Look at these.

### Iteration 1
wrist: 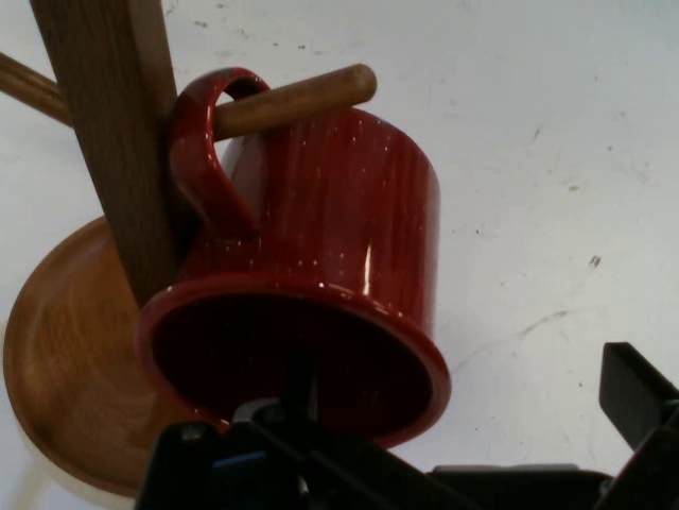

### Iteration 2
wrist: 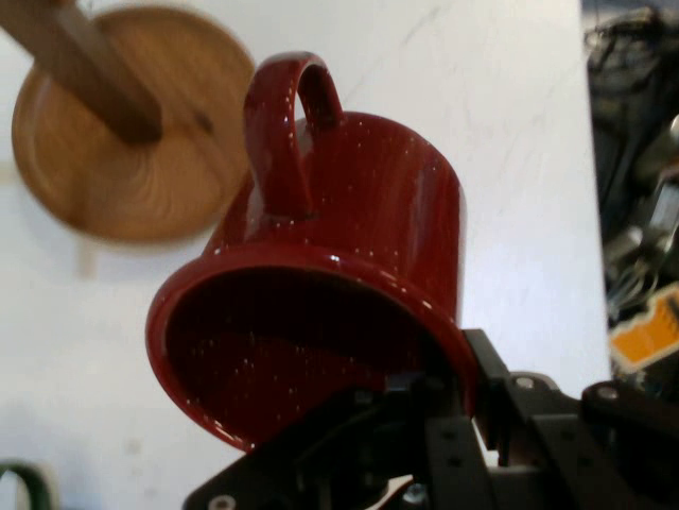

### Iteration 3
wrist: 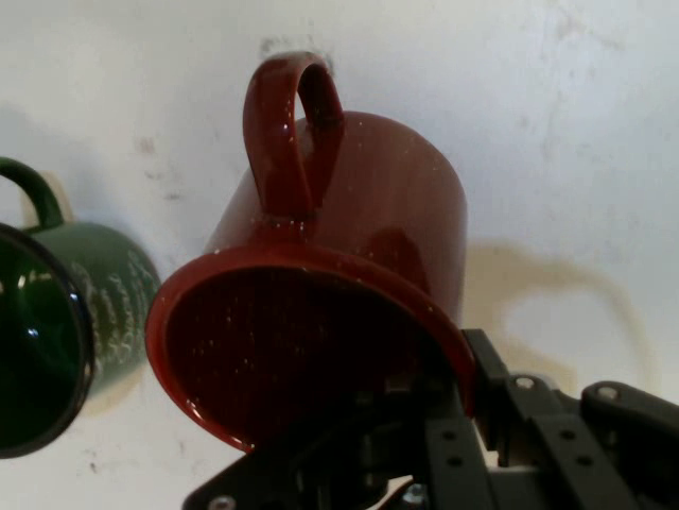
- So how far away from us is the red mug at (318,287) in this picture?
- 8.9 inches.
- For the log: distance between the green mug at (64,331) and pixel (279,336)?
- 6.1 inches.
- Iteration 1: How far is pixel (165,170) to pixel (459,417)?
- 6.9 inches.
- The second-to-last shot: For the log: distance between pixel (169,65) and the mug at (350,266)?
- 11.2 inches.
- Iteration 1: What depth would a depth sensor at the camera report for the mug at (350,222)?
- 7.5 inches.
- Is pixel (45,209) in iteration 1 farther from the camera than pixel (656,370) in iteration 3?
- Yes.
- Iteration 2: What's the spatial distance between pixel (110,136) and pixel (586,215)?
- 10.8 inches.
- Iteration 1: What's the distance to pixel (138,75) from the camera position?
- 6.3 inches.
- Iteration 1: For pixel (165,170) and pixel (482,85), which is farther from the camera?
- Pixel (482,85).
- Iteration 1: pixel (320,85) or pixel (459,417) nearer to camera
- Pixel (320,85).
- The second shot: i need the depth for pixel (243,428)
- 7.9 inches.
